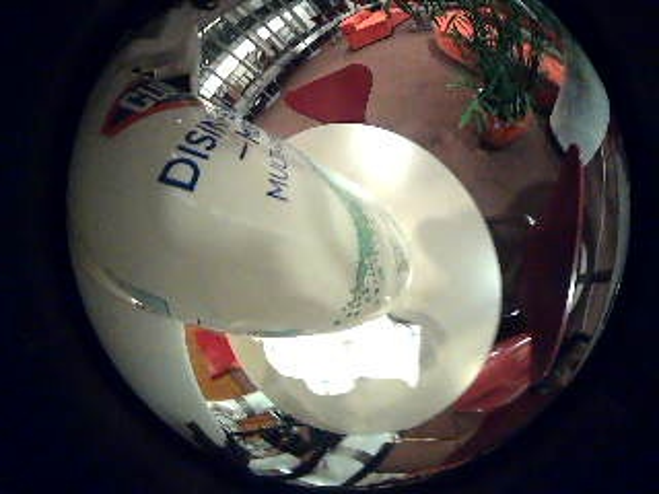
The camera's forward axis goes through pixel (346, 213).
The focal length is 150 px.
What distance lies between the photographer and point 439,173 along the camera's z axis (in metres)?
0.25

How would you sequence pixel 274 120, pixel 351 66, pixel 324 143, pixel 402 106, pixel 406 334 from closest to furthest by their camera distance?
pixel 406 334 → pixel 324 143 → pixel 351 66 → pixel 402 106 → pixel 274 120

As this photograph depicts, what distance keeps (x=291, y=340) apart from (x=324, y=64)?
4536 millimetres

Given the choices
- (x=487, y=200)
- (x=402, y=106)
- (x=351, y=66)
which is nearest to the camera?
(x=351, y=66)

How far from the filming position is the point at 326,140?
1.413 feet

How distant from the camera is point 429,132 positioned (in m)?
1.17

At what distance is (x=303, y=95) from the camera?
747 millimetres

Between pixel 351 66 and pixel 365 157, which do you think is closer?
pixel 365 157

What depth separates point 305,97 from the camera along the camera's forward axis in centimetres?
75.1

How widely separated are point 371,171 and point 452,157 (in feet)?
3.45

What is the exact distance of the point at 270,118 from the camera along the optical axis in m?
3.08

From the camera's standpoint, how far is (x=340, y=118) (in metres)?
0.77

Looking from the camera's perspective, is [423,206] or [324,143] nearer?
[423,206]

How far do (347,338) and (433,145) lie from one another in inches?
53.13

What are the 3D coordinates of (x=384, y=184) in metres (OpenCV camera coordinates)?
(0.071, -0.039, 0.299)

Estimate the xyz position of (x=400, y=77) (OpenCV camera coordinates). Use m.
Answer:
(0.685, -1.647, 1.593)

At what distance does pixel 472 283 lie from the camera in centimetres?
17.3

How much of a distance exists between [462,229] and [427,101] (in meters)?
1.63

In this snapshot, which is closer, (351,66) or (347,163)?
(347,163)

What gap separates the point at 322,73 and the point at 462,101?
301.5 centimetres

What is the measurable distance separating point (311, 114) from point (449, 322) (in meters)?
1.05

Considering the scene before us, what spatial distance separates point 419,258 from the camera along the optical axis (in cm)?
22.6

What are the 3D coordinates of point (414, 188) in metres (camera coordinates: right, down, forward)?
(0.121, -0.028, 0.266)
